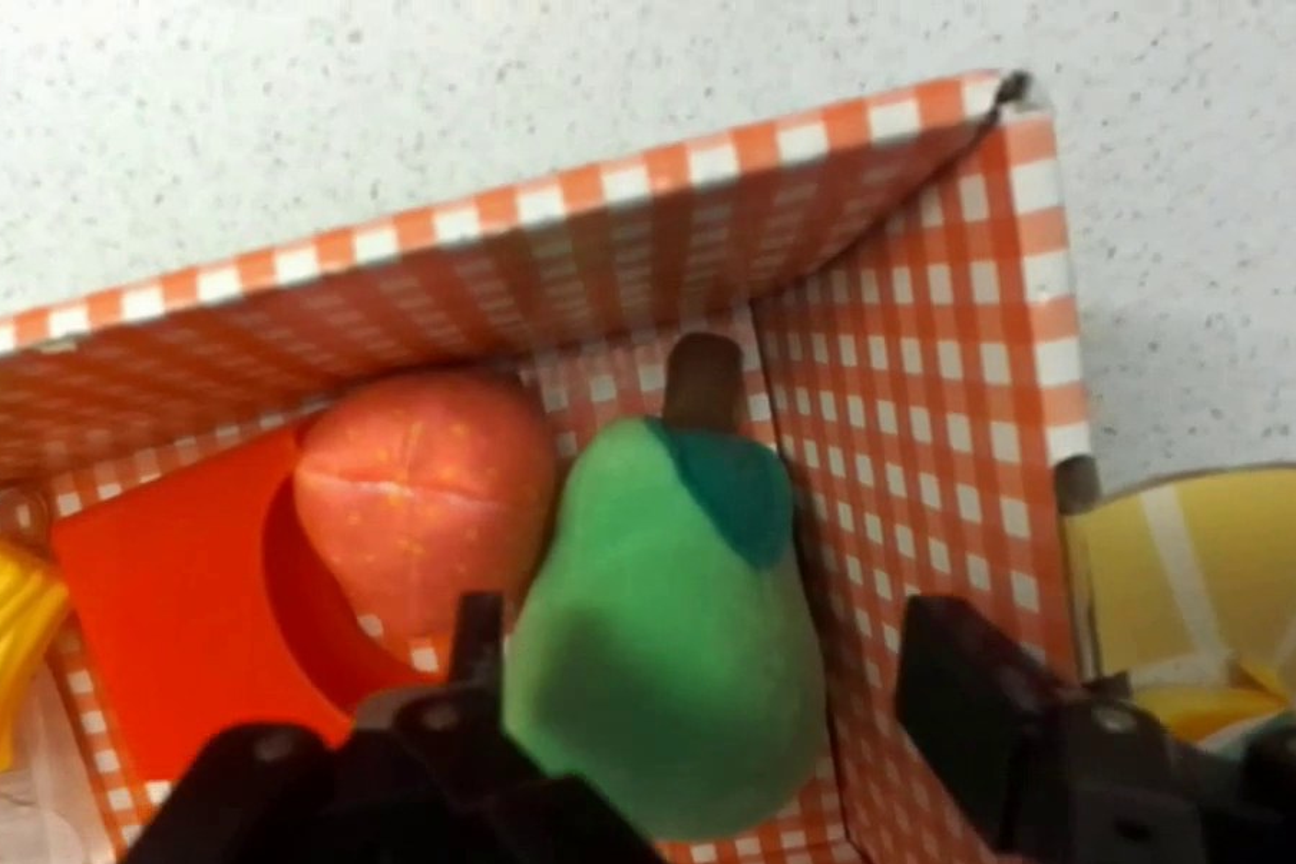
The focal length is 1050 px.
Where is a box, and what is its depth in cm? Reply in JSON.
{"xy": [842, 234], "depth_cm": 15.9}
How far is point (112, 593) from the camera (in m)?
0.225
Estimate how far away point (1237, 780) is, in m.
0.116
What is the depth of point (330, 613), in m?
0.230
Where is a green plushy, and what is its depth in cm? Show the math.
Pixel: (663, 685)
Opposite edges: (535, 580), (823, 681)
Apparent size = √((823 − 535)² + (681 − 580)²) = 305 px
Real size ≈ 5.5 cm
Distance from the camera = focal length × real size / apparent size = 1050 × 5.5 / 305 = 18.9 cm
